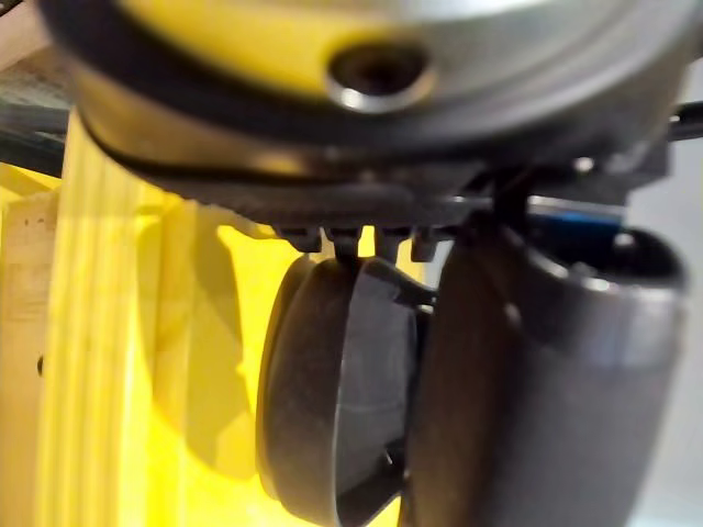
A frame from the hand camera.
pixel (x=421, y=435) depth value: 7 cm.
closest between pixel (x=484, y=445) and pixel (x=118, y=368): Pixel (x=484, y=445).
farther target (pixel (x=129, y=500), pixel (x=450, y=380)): Pixel (x=129, y=500).
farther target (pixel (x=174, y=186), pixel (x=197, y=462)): Pixel (x=197, y=462).
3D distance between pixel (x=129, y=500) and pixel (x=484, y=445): 10 cm.
